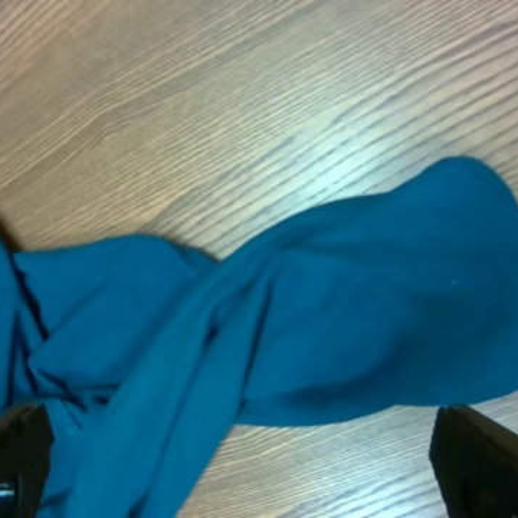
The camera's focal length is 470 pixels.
Where's the cloth at (403, 300) relative to the claw, left or right?
[A] left
[B] right
Answer:
B
Advance the TCP 20 inches along its approach direction: would it remain short of the cloth at (403, 300)?
[A] No
[B] Yes
Answer:
A
